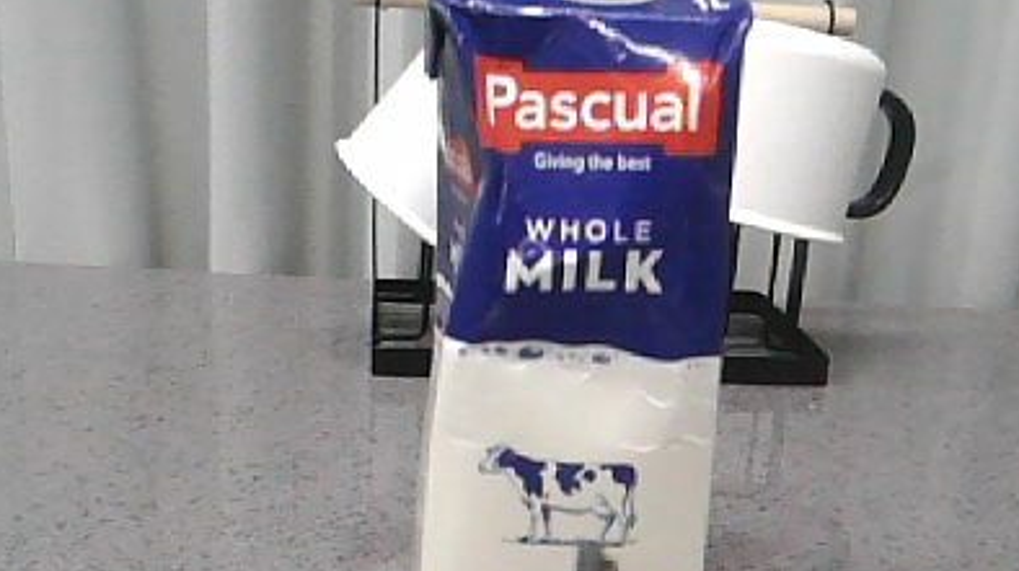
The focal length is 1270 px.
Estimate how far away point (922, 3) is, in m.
0.755
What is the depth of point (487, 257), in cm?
28.9
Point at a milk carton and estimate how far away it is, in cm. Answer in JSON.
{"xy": [583, 50], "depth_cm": 28.2}
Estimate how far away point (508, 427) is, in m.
0.306
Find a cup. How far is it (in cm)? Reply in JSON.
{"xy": [813, 89], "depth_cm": 55.8}
